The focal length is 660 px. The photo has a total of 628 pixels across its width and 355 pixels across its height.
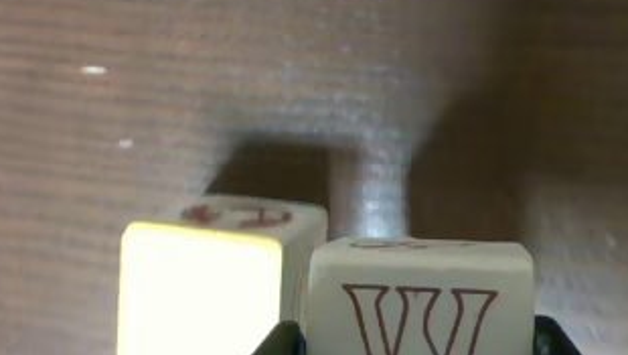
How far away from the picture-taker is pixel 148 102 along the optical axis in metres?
0.151

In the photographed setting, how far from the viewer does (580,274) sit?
0.422ft

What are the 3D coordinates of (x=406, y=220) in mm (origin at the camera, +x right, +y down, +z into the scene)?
(20, 9, 138)

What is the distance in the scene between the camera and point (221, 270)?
0.386 feet

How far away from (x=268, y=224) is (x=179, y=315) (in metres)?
0.022

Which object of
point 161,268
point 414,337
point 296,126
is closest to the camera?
point 414,337

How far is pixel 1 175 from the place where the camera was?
164 mm

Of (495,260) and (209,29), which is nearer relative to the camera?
(495,260)

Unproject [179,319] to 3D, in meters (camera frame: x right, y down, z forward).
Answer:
(-0.023, 0.025, 0.121)

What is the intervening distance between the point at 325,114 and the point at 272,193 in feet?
0.068

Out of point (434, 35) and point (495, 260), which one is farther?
point (434, 35)

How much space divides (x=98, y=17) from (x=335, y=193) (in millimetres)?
66

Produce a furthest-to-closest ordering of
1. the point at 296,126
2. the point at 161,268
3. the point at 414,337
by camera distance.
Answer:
the point at 296,126 → the point at 161,268 → the point at 414,337

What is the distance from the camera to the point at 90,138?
156 millimetres

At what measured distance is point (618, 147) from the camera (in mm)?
123

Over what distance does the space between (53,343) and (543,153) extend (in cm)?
12.1

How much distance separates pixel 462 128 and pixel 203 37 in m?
0.059

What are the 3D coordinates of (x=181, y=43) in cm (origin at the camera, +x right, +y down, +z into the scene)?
(-2.8, -2.9, 14.7)

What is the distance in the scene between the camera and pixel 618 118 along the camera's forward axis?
12.2cm

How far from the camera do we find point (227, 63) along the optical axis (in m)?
0.144

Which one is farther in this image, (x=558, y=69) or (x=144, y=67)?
(x=144, y=67)

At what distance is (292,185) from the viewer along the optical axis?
0.472 ft
